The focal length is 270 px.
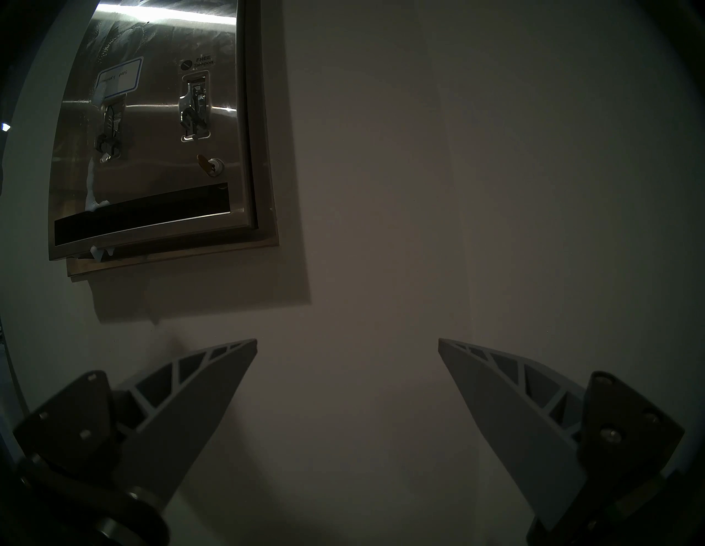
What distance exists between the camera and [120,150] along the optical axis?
286 millimetres

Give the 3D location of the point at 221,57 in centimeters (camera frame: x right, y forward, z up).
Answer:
(-15.8, 29.0, 26.8)

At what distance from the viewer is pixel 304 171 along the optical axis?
35.9cm

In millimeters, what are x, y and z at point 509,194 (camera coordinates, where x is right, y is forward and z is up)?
(227, 355, 107)

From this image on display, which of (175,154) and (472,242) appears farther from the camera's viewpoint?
(472,242)

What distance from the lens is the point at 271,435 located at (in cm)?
35.2

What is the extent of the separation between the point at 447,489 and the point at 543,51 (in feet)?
2.375

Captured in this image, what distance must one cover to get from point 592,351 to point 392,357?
1.037 feet

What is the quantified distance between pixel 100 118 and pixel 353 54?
1.216 feet

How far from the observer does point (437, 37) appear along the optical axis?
36.1cm

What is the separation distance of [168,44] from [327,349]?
470 mm

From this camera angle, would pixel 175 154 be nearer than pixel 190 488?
Yes

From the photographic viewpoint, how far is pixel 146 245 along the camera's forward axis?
0.322 metres

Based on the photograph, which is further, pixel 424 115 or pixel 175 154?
pixel 424 115

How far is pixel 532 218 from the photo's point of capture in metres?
0.353

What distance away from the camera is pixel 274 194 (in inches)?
14.01

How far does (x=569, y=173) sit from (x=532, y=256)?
148 mm

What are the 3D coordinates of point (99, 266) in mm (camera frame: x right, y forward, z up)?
(-359, 333, 7)

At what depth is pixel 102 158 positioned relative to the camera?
284 millimetres

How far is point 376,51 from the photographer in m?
0.363

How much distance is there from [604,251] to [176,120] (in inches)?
24.60
